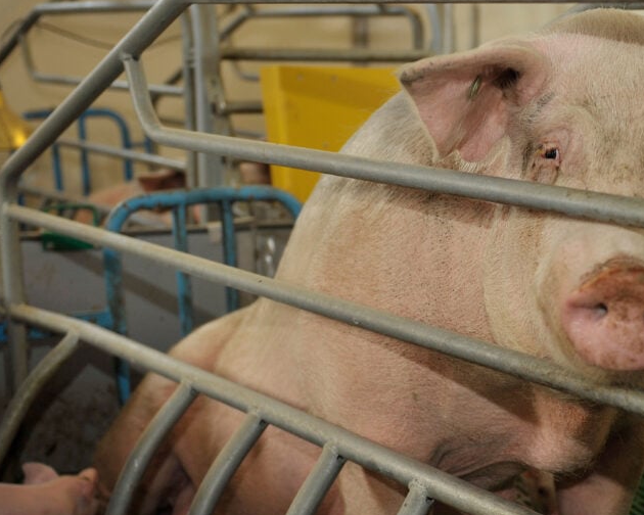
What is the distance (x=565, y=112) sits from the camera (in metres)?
1.44

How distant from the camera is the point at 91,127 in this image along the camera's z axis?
7.09 m

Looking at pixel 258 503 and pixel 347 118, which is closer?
pixel 258 503

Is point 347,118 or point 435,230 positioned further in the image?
point 347,118

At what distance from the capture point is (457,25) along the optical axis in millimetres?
5758

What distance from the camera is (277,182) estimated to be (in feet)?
12.4

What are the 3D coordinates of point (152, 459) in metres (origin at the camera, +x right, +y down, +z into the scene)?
(-0.39, 0.47, 2.41)

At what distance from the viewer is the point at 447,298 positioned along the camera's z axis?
175 centimetres

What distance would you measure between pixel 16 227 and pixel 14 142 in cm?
175

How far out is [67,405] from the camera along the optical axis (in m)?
3.11

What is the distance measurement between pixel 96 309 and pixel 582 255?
2.13m

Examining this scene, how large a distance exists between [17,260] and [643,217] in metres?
1.92

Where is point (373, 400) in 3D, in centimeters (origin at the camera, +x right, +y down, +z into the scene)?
(9, 25, 184)

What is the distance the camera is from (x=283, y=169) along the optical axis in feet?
12.1

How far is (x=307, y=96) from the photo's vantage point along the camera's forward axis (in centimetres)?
374

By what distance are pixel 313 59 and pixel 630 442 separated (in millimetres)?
2588

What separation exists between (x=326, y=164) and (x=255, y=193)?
1.46 meters

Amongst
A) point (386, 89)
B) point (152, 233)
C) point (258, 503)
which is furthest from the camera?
point (386, 89)

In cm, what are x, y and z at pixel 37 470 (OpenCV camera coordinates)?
(-69, 52, 255)

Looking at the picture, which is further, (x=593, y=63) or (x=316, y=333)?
(x=316, y=333)

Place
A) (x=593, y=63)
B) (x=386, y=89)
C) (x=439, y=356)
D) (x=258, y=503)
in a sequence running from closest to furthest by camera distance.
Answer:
(x=593, y=63), (x=439, y=356), (x=258, y=503), (x=386, y=89)

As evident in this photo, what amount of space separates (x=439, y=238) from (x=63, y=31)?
5601 mm

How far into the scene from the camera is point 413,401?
1798mm
